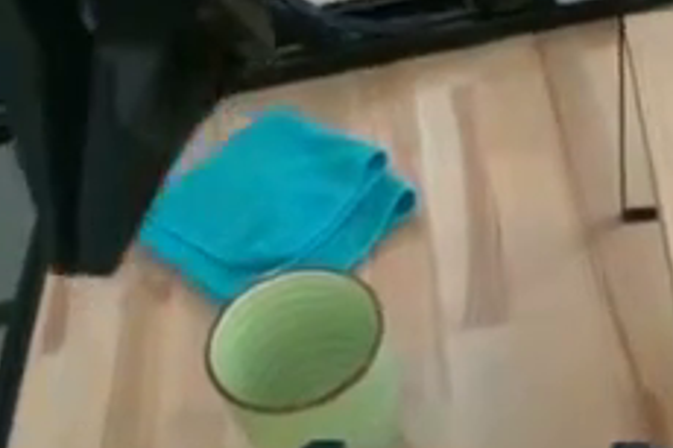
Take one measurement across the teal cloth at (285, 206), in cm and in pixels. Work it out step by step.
Physical size ≈ 15.4 cm
Edges: (188, 279), (369, 145)
Size in pixels = √((369 − 188)² + (279 − 145)²) = 225 px
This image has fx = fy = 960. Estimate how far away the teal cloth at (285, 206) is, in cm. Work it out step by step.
Depth = focal length × physical size / size in pixels = 960 × 15.4 / 225 = 65.7 cm
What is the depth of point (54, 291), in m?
0.662
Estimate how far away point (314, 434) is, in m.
0.447
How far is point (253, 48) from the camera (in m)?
0.247
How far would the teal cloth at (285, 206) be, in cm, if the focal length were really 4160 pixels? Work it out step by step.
Depth = focal length × physical size / size in pixels = 4160 × 15.4 / 225 = 284.7 cm
